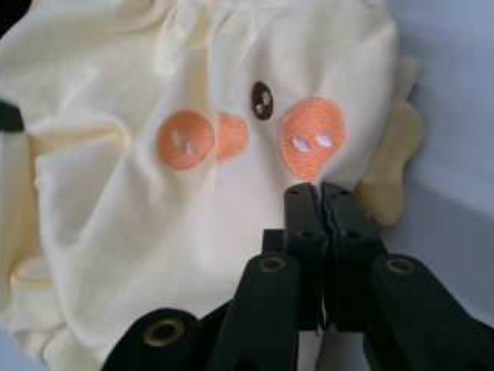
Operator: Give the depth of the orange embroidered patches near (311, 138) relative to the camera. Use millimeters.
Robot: About 121 millimeters from the camera.
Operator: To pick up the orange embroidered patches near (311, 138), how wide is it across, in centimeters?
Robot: roughly 2.9 centimeters
